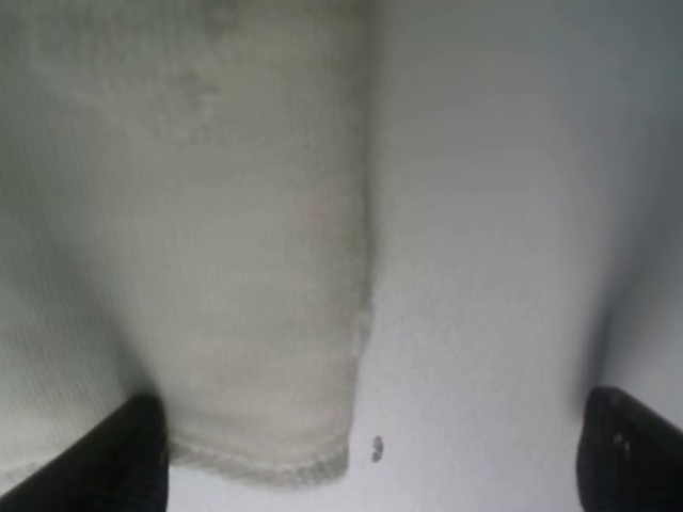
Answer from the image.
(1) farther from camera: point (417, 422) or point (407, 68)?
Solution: point (417, 422)
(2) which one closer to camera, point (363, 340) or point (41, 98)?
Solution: point (41, 98)
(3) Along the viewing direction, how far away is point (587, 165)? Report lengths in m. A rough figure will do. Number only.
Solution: 0.10
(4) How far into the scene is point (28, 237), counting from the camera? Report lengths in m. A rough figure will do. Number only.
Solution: 0.11
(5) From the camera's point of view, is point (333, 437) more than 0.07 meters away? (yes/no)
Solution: Yes.
